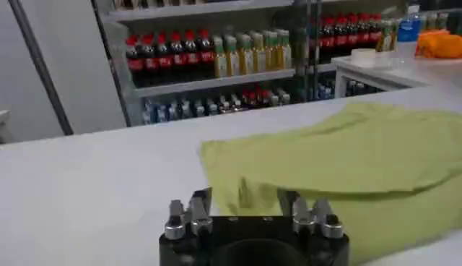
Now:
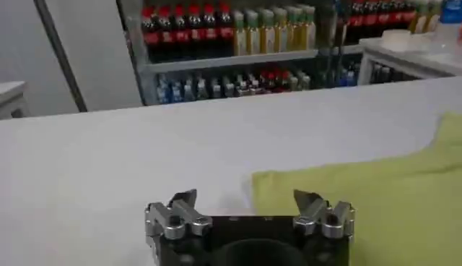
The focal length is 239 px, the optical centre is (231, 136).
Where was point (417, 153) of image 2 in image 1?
[367, 157]
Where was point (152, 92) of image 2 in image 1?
[138, 116]
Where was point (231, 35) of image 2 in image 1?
[212, 59]
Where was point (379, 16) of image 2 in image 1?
[348, 37]
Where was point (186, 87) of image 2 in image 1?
[171, 109]
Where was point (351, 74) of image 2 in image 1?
[329, 90]
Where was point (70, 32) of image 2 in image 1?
[57, 62]
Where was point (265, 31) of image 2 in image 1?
[244, 54]
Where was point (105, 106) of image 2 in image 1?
[93, 132]
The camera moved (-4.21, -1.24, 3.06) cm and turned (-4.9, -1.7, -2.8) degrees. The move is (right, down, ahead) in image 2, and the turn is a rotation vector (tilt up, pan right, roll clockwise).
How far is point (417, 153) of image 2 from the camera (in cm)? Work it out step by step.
Match in image 1: (367, 157)
Lens distortion: small
Without the rotation = (367, 157) rotated by (4.9, 1.7, 2.8) degrees = (375, 144)
Shift in x = 375 - 417 = -42 px
Pixels from centre = 375 - 231 = 144 px
Depth = (focal length * move right - pixels from centre * move ahead) / shift = (239 * (-4.21) - 144 * 3.06) / (-42) = (-1006.19 - 440.64) / (-42) = -1446.83 / (-42) = 34.4 cm
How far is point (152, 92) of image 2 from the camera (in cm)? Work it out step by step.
Match in image 1: (138, 116)
Lens distortion: small
Without the rotation = (138, 116) rotated by (4.9, 1.7, 2.8) degrees = (147, 91)
Shift in x = 147 - 152 = -5 px, too small to triangulate
Depth by eye: about 125.1 cm
